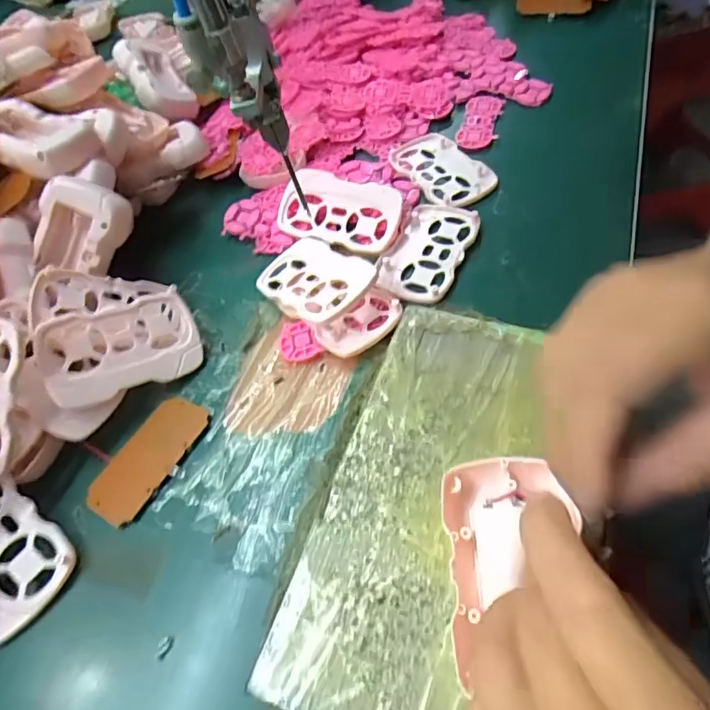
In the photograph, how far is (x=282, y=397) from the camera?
0.317m

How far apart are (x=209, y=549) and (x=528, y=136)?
15.36 inches

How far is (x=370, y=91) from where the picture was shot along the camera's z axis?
18.13 inches

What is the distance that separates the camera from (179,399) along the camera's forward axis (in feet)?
1.063

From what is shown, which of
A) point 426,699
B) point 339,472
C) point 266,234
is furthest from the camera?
point 266,234

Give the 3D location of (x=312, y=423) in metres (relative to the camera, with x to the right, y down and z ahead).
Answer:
(-0.024, 0.039, 0.303)

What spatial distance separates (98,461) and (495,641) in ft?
0.790

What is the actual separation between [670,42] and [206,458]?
1.134 metres

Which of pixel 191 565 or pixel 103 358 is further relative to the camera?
pixel 103 358

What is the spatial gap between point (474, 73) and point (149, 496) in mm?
451

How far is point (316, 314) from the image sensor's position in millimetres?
314

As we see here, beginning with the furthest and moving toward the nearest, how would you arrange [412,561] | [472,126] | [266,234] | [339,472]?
1. [472,126]
2. [266,234]
3. [339,472]
4. [412,561]

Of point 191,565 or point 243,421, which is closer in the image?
point 191,565

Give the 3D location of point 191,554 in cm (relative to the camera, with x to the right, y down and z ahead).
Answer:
(-8.3, 10.1, 27.3)

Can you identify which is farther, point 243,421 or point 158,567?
point 243,421

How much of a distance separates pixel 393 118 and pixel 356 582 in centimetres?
38.1

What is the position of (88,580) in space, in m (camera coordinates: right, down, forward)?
(-0.134, 0.114, 0.273)

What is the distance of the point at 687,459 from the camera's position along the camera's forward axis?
168mm

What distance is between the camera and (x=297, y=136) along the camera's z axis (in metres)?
0.428

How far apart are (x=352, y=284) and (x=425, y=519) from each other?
0.149 metres

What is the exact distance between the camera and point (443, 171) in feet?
1.327

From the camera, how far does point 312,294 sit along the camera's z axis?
329mm

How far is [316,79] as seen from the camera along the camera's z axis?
47.0 centimetres
